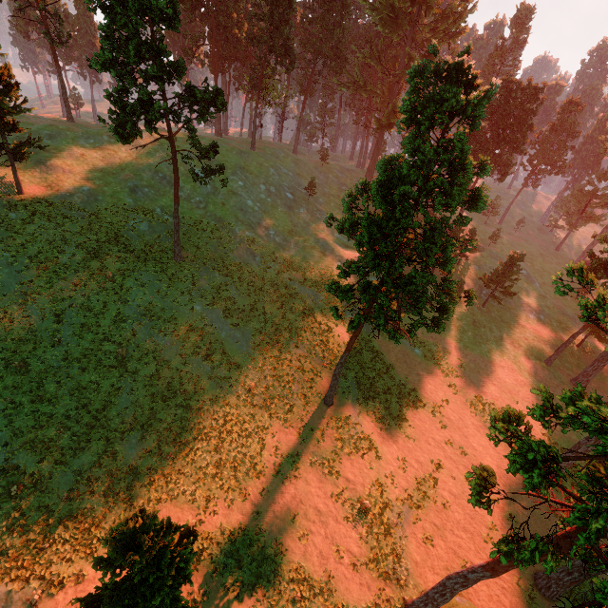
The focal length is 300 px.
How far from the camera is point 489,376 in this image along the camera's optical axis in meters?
33.7

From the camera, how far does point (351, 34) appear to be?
204 feet

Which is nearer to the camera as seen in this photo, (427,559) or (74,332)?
(427,559)

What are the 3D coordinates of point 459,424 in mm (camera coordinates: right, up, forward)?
(14506, -11223, 28391)

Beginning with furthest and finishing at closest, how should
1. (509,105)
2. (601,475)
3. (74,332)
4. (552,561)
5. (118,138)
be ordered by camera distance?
1. (509,105)
2. (74,332)
3. (118,138)
4. (601,475)
5. (552,561)

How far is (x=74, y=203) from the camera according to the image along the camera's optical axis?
31172 millimetres

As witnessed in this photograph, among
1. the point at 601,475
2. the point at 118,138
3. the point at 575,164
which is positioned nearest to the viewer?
the point at 601,475

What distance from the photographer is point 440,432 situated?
89.9 ft

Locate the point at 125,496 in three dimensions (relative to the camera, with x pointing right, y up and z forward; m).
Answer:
(-11.00, -11.88, 18.77)

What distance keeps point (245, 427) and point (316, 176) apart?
4735 centimetres

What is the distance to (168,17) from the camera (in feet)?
65.4

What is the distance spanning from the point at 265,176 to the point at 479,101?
38653 millimetres

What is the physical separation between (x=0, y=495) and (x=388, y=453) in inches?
987

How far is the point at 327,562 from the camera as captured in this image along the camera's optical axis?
18.7 meters

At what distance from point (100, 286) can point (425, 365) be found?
1297 inches

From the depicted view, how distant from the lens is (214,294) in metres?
30.8

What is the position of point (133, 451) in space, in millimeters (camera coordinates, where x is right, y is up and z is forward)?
(-11543, -10000, 20578)

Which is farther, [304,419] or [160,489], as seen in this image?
[304,419]

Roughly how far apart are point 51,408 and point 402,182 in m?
25.5

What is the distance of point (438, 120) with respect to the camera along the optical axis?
11719 millimetres

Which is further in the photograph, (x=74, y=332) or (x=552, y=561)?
(x=74, y=332)

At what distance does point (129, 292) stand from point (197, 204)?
16.2m

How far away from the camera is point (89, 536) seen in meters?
17.1
